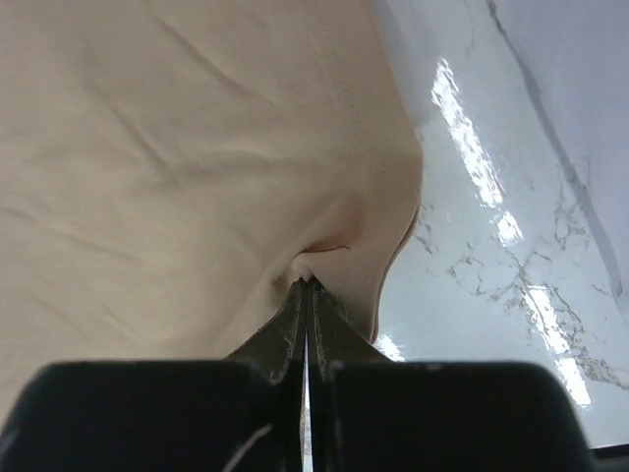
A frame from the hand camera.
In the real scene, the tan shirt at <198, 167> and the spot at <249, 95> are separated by 0.040 m, point to point.
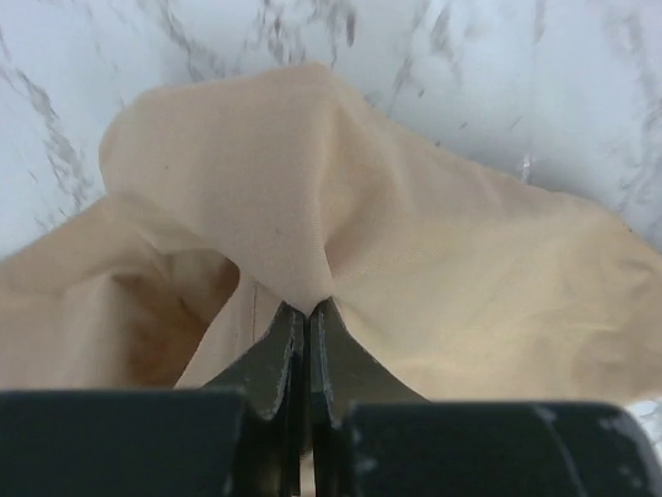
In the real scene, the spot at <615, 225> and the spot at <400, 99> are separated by 0.187 m, point to point.
